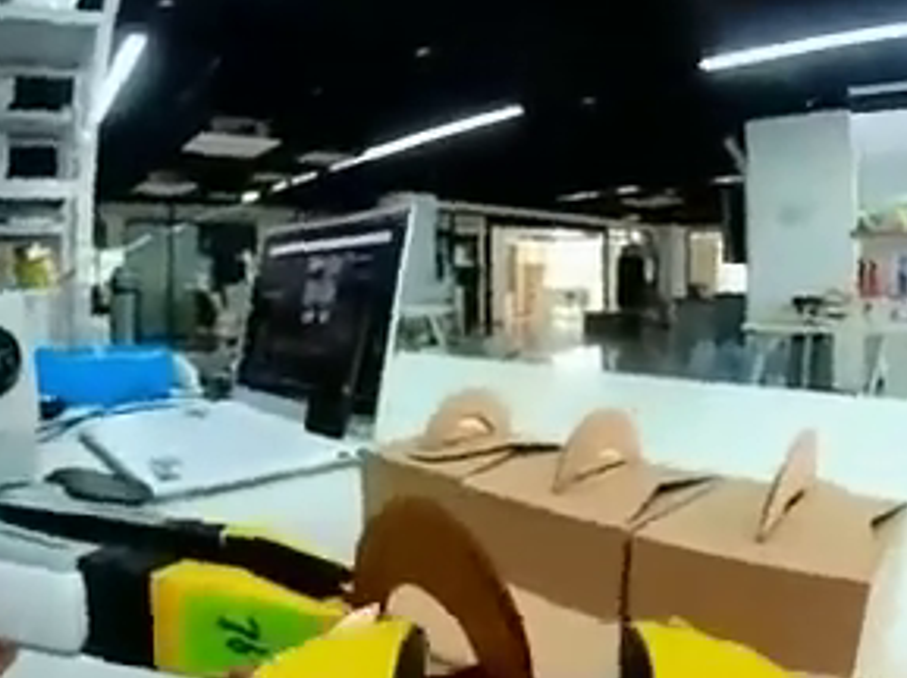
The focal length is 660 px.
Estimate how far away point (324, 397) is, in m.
0.706
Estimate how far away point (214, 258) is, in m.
5.287
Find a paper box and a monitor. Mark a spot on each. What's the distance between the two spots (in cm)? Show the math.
Paper box: at (773, 566), depth ≈ 20.5 cm
Monitor: at (327, 274), depth ≈ 76.7 cm
Difference in the image plane ≈ 34.6 cm
Depth difference = 76.7 - 20.5 = 56.2 cm
Straight-line distance = √(difference in the image plane² + depth difference²) = √(34.6² + 56.2²) = 66.0 cm
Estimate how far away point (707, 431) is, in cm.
78.4
